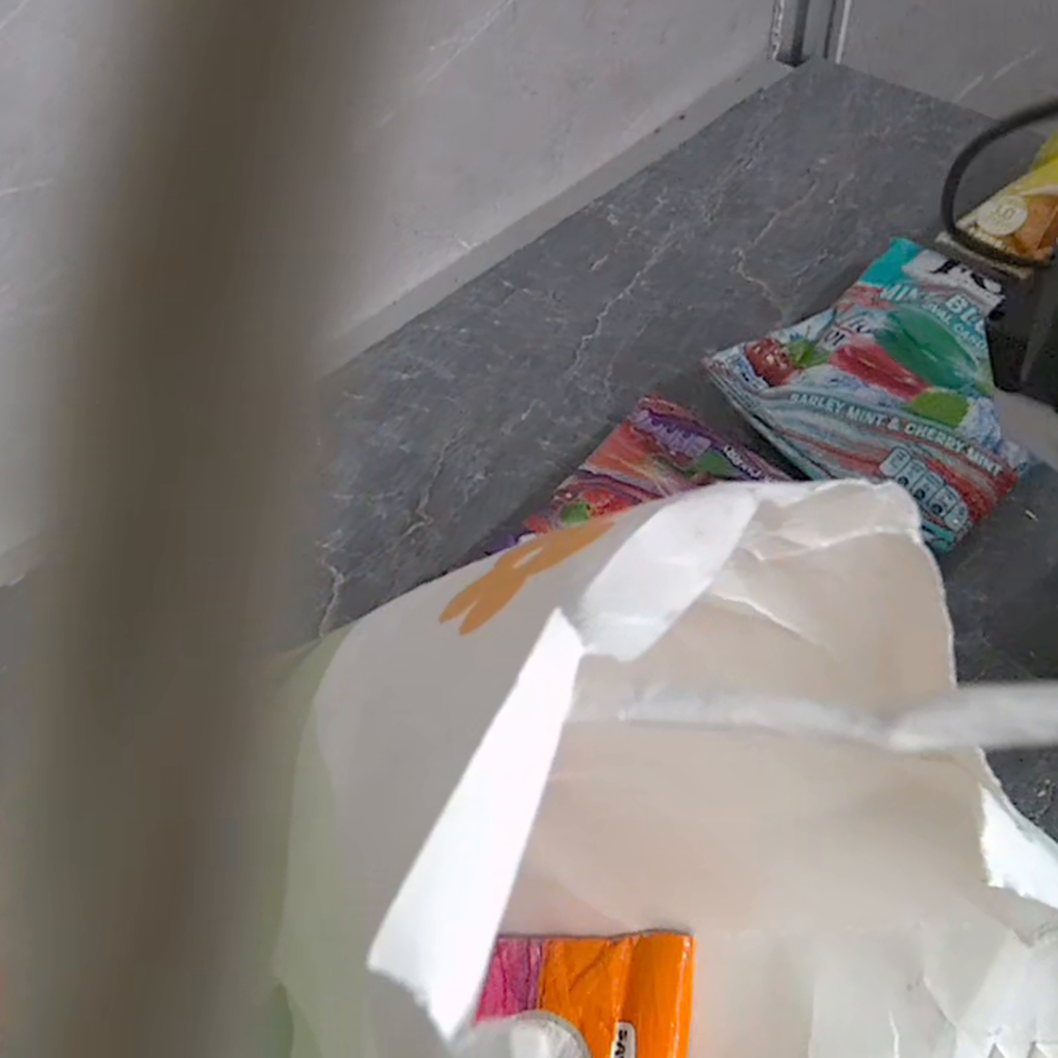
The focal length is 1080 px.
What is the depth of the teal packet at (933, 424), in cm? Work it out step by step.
True size: about 11.6 cm
Endpoints: (824, 309), (1002, 496)
Size in pixels = sqrt((1002 - 824)^2 + (496 - 309)^2) = 258 px
Distance = focal length * true size / size in pixels = 1080 * 11.6 / 258 = 48.6 cm
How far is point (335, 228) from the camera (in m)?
0.537
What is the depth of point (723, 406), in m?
0.504
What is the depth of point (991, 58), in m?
0.668
